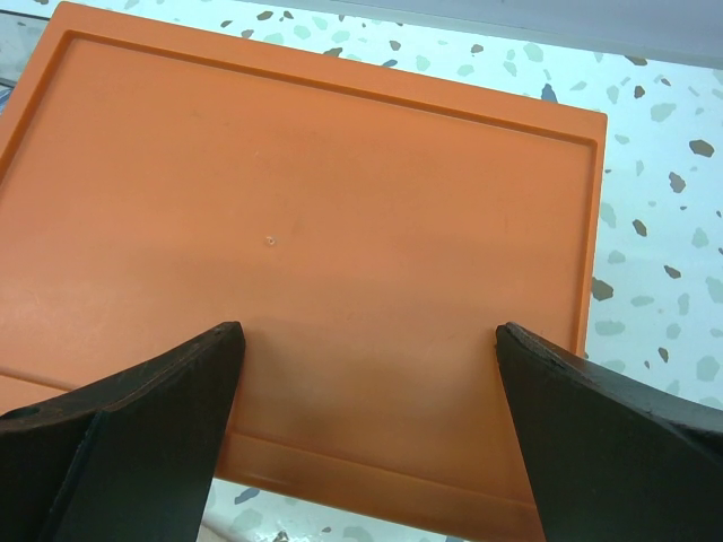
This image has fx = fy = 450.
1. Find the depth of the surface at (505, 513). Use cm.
It's 13.9cm away.
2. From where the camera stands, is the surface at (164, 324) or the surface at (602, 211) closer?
The surface at (164, 324) sits closer.
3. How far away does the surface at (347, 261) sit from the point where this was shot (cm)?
Its depth is about 16.0cm.
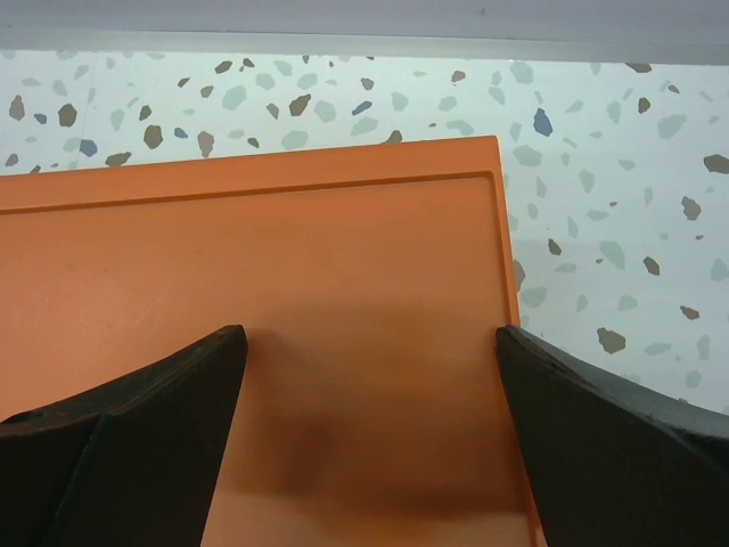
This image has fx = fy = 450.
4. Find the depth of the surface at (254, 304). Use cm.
It's 16.0cm away.
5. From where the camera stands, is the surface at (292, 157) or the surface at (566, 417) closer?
The surface at (566, 417) sits closer.
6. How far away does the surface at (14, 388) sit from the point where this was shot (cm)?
Its depth is about 16.7cm.
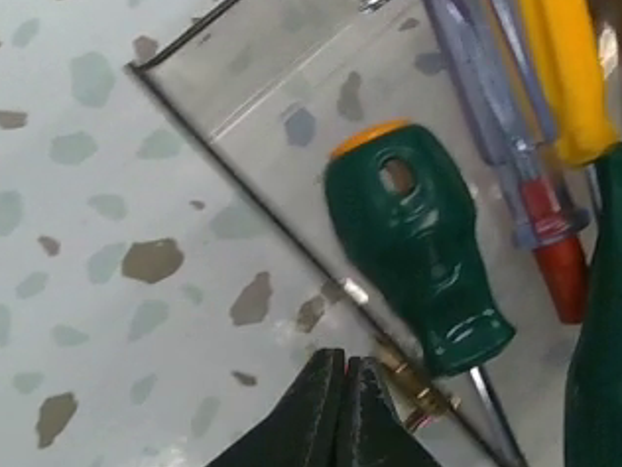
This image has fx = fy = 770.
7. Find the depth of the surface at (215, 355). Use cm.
It's 27.1cm away.
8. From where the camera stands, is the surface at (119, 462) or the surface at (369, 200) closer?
The surface at (369, 200) sits closer.
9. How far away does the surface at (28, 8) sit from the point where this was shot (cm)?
Its depth is about 29.1cm.
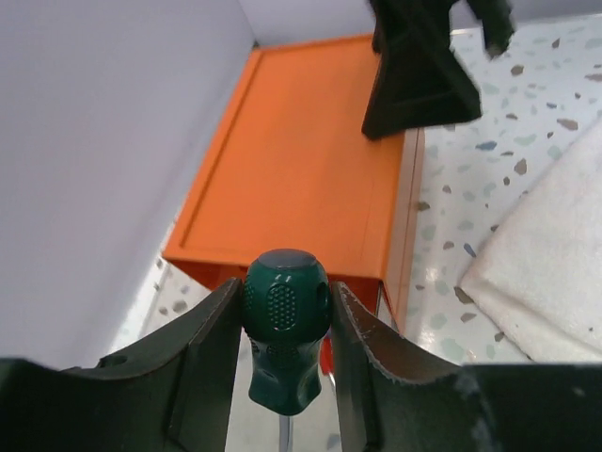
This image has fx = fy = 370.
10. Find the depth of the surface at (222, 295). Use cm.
It's 12.2cm away.
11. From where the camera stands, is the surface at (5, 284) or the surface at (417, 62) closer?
The surface at (417, 62) sits closer.
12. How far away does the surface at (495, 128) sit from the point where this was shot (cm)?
Its depth is about 40.9cm.
